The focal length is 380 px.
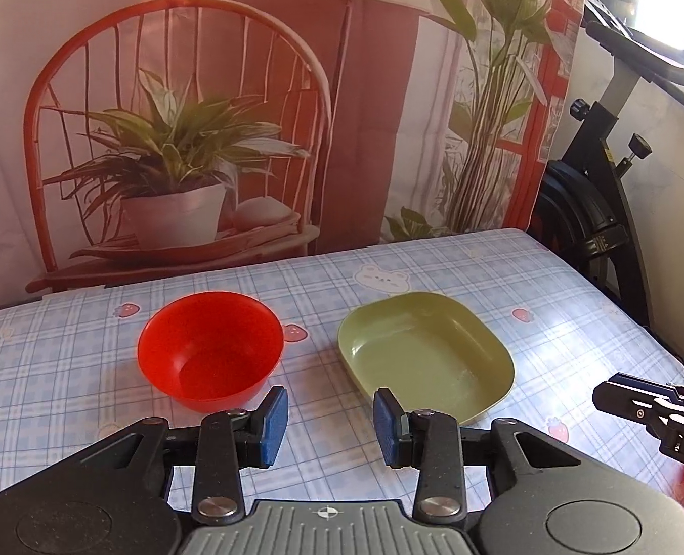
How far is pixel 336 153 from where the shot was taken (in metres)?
0.469

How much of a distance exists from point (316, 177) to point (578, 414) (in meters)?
0.404

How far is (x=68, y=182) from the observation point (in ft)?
1.098

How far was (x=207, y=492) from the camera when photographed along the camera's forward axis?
0.059 m

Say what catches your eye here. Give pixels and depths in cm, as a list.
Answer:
- counter (32, 368): 24.7 cm

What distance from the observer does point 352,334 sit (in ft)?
1.001

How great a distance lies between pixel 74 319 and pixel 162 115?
231 millimetres

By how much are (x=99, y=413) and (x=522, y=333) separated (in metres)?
0.388

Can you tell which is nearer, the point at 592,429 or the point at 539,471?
the point at 539,471

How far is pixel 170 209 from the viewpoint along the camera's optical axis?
415 millimetres

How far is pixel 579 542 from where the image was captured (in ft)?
0.134

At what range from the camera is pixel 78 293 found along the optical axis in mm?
336

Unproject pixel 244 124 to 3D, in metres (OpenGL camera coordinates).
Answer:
(-0.109, 0.176, -0.397)

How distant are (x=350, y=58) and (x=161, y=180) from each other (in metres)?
0.260

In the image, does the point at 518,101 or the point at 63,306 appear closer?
the point at 63,306

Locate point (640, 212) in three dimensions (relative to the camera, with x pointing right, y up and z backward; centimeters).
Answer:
(74.6, 18.0, -71.3)

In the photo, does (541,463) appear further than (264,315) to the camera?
No

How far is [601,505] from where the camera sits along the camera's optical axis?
0.048 meters
